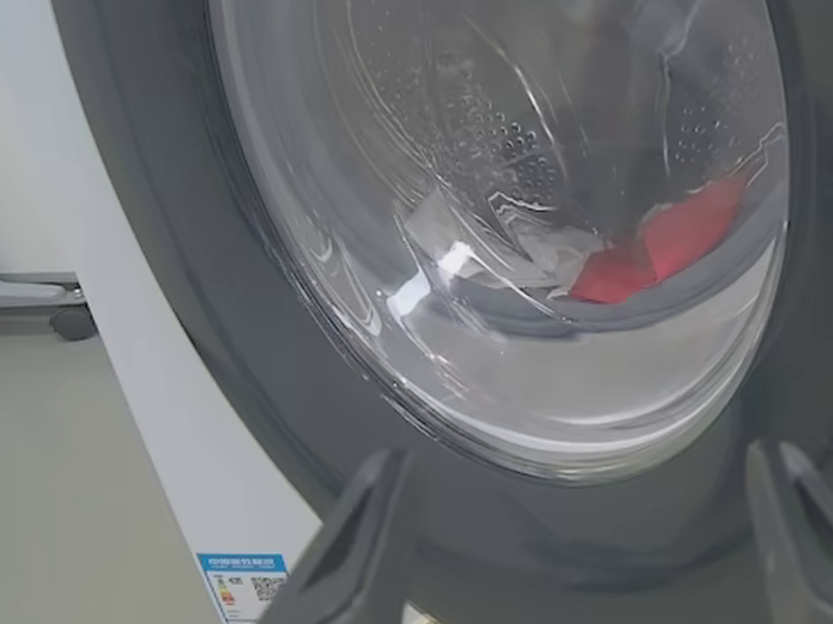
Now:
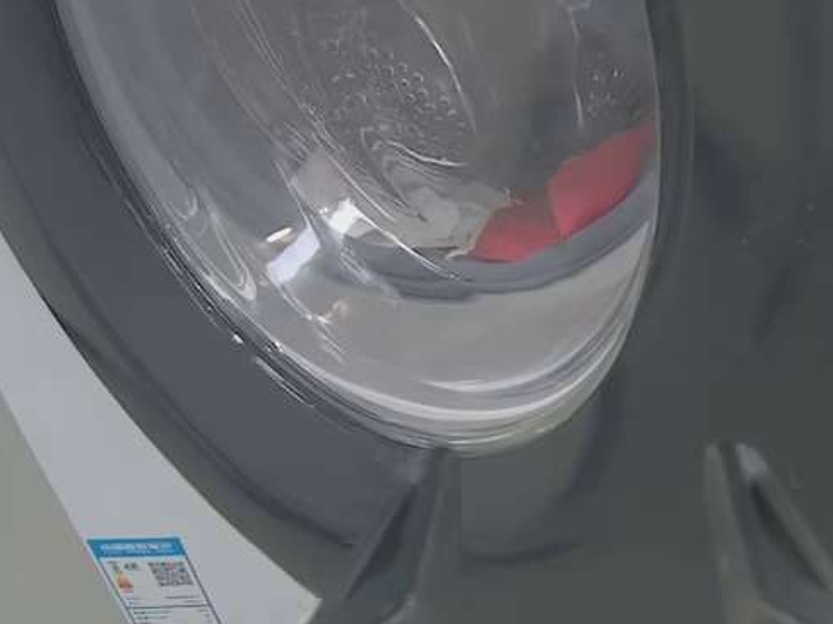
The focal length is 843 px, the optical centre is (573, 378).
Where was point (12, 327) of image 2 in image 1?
[146, 351]
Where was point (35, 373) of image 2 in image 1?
[163, 395]
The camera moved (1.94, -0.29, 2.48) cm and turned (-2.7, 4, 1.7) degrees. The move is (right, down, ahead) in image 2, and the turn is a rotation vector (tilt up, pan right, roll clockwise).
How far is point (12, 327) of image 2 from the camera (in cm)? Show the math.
Match in image 1: (146, 351)
Lens distortion: too large to triangulate
Depth ≈ 48.2 cm
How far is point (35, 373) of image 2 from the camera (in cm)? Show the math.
Match in image 1: (163, 395)
Lens distortion: too large to triangulate
Depth ≈ 49.9 cm
